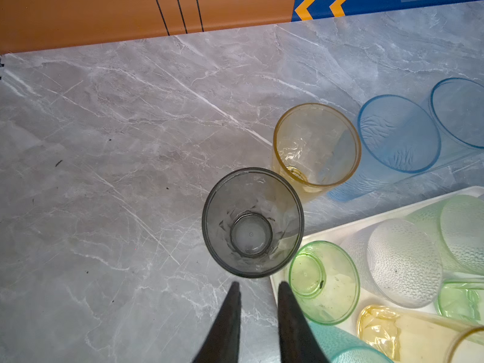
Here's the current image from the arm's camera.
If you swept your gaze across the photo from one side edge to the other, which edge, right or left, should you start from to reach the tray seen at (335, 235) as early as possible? right
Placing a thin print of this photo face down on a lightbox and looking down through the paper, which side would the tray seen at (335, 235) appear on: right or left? left
